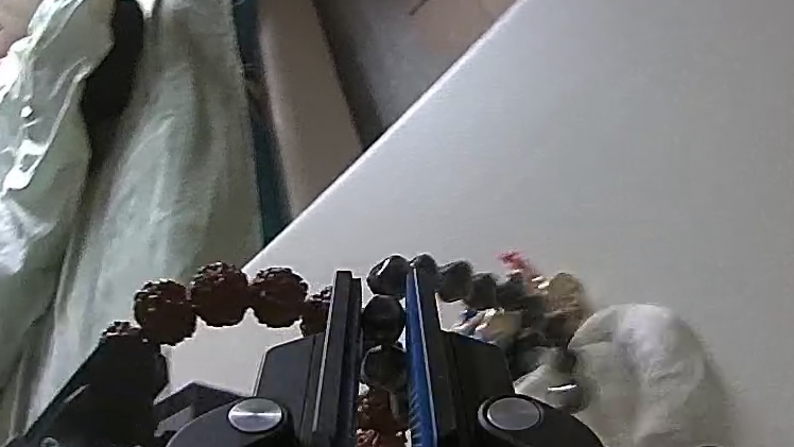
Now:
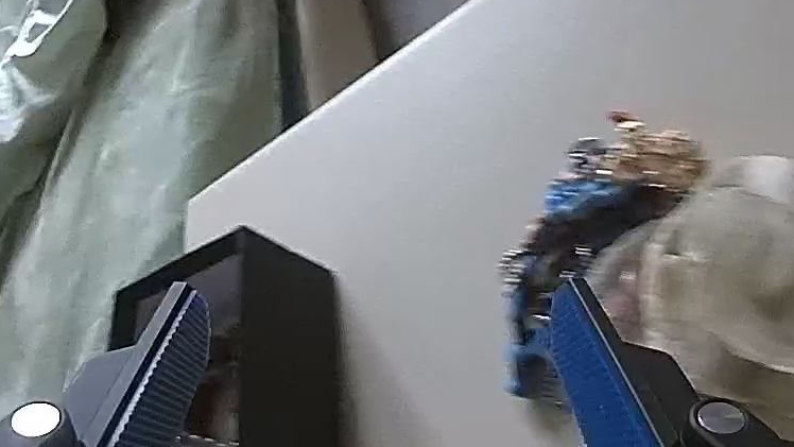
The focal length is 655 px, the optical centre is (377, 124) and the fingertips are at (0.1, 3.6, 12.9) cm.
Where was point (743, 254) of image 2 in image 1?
[618, 400]
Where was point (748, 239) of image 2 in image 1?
[622, 388]
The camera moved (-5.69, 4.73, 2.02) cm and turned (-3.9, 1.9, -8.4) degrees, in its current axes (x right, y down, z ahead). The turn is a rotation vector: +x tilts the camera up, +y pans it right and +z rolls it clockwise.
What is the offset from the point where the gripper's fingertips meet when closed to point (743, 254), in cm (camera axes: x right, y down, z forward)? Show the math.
Same point in image 1: (618, 400)
Lens distortion: too large to triangulate
Depth by eye: about 17.8 cm
Right of the camera: about 11.4 cm
Down from the camera: about 4.0 cm
From the fingertips = (right, down, depth) - fingertips = (11.4, 4.0, 17.8) - (0.1, 3.6, 12.9) = (11.3, 0.4, 4.9) cm
Between the fingers? no
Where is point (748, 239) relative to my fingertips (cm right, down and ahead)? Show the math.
Same point in image 1: (622, 388)
Lens distortion: too large to triangulate
Depth by eye: about 18.2 cm
Right of the camera: about 11.9 cm
Down from the camera: about 3.7 cm
From the fingertips = (right, down, depth) - fingertips = (11.9, 3.7, 18.2) - (0.1, 3.6, 12.9) = (11.8, 0.1, 5.3) cm
Between the fingers? no
